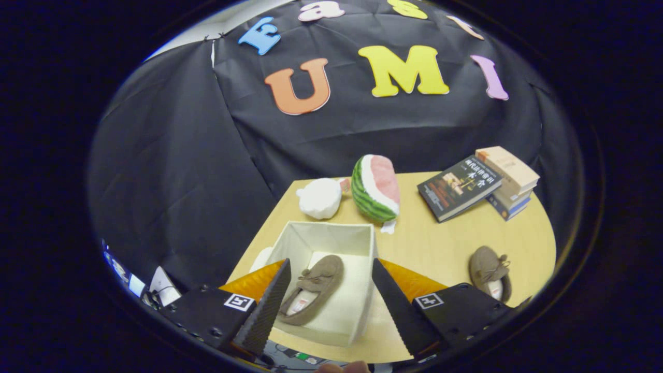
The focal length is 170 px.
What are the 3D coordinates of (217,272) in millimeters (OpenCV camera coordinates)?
(-706, 568, 666)

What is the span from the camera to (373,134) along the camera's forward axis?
27.77 inches

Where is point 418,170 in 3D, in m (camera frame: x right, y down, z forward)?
(0.404, -0.108, 0.750)

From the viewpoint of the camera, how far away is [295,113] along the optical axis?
0.724 metres

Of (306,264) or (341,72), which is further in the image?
(341,72)

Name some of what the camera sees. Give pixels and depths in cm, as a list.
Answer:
- counter (441, 243): 36.6 cm
- open storage box (357, 240): 33.9 cm

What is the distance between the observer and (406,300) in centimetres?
6.9

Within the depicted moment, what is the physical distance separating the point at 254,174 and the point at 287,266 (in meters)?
0.946

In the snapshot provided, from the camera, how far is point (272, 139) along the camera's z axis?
2.678 ft

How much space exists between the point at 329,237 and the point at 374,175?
0.252m

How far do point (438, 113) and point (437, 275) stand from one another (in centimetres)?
70.1

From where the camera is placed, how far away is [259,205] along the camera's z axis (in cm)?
99.0

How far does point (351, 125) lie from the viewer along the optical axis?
27.77 inches

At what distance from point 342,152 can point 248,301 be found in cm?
79.1

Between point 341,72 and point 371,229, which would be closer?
point 371,229

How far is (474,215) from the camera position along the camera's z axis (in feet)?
1.294

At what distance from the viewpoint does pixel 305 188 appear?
0.578 metres

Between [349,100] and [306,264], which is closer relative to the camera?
[306,264]
